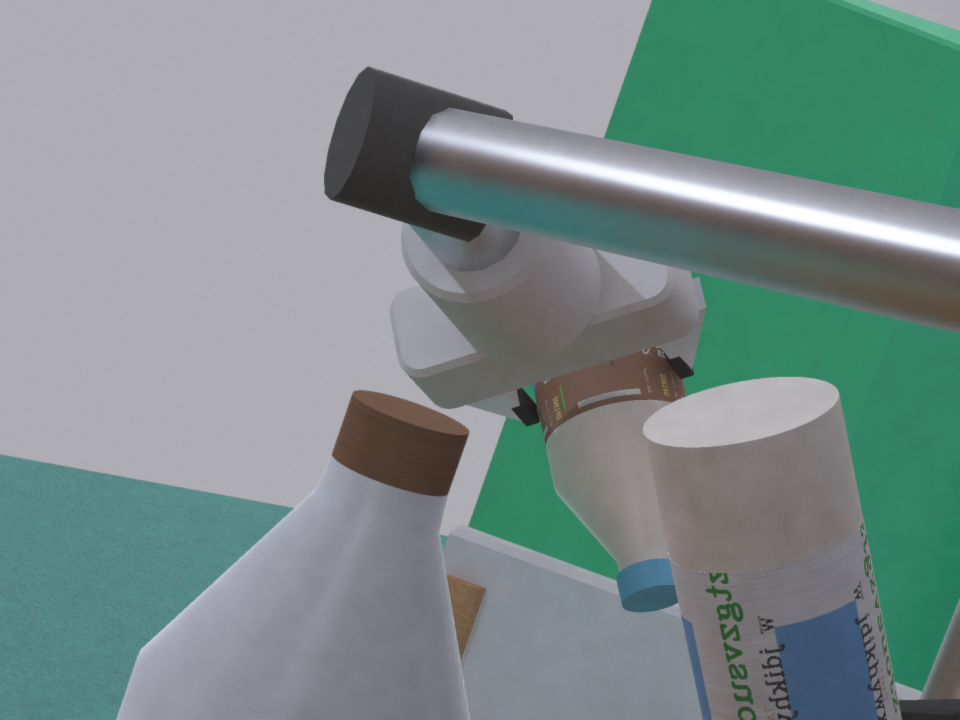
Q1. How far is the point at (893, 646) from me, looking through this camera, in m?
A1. Seen from the camera, the point at (893, 646) lies at a depth of 2.6 m.

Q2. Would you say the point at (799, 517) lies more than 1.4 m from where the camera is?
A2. no

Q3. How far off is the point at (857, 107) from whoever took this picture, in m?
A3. Along the camera's viewing axis, the point at (857, 107) is 2.6 m out.

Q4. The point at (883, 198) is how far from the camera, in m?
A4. From the viewpoint of this photo, the point at (883, 198) is 1.2 m away.

